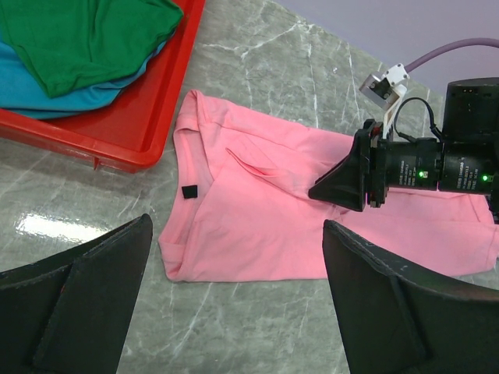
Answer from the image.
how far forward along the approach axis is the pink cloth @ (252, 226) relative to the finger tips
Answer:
13.3 centimetres in the pointing direction.
